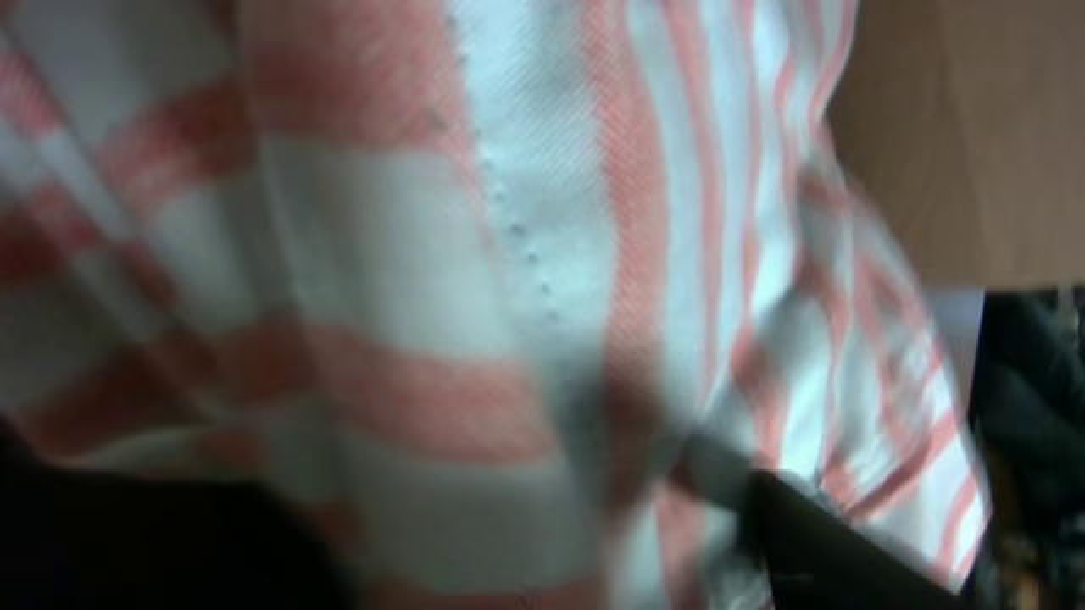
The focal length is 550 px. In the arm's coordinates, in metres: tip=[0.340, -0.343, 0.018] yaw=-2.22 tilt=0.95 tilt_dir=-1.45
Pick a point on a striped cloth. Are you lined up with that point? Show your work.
Striped cloth: pixel (438, 244)
Spot straight below the gripper: (540, 500)
Error right in the picture: about -0.034 m
Error up in the picture: about 0.036 m
Picture right, in the arm's axes = (cos(yaw), sin(yaw)) = (cos(-2.22), sin(-2.22)) = (-0.605, -0.797)
Picture up, in the arm's axes = (-sin(yaw), cos(yaw)) = (0.797, -0.605)
Move = error right * picture right + error up * picture up = -0.034 * (-0.605, -0.797) + 0.036 * (0.797, -0.605) = (0.049, 0.005) m
Target = tip + move = (0.340, -0.343) + (0.049, 0.005) = (0.389, -0.338) m
Length of the move = sqrt(0.049^2 + 0.005^2) = 0.049 m
Lined up (within 0.02 m)? 0.049 >= 0.02, so no
